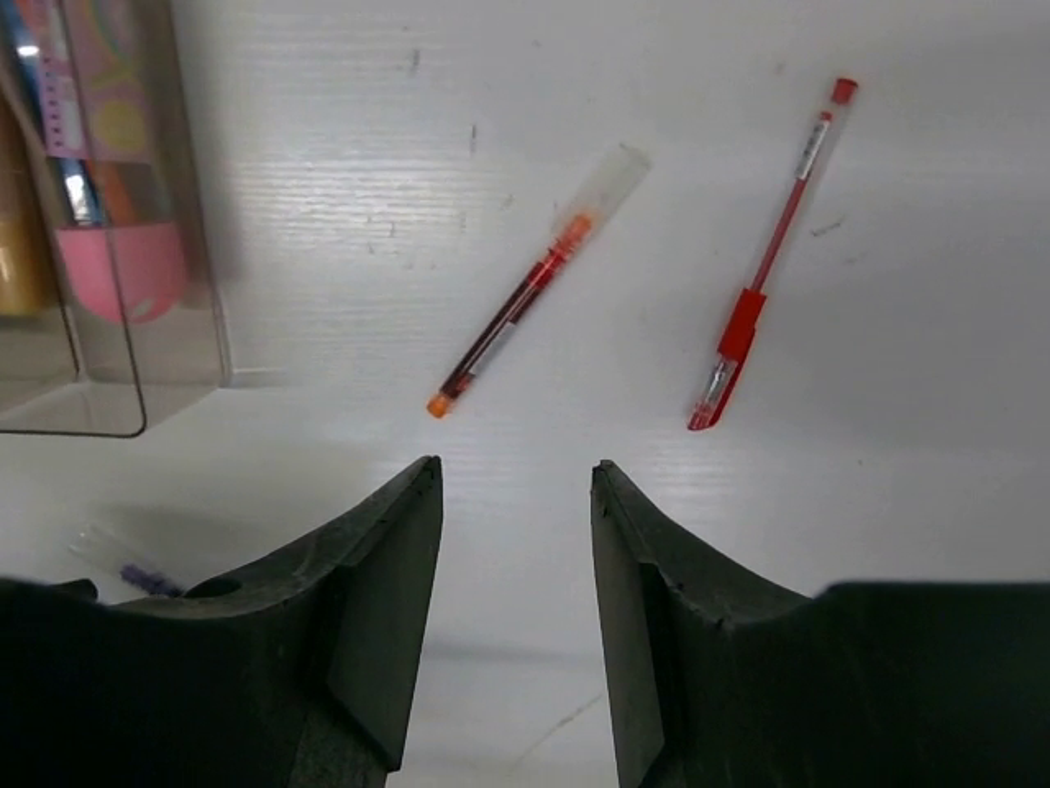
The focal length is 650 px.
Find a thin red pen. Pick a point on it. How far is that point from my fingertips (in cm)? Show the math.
Where the fingertips would meet: at (514, 472), depth ≈ 14.9 cm
Thin red pen: at (742, 327), depth ≈ 27.1 cm
Forward = object depth - fingertip depth = 27.1 - 14.9 = 12.2 cm
Right of the fingertips ≈ 9.1 cm
Down from the fingertips ≈ -4.5 cm
Straight-line distance = √(forward² + right² + down²) = √(12.2² + 9.1² + (-4.5)²) = 15.9 cm
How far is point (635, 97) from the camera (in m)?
0.250
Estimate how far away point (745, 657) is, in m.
0.045
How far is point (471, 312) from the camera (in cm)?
28.5
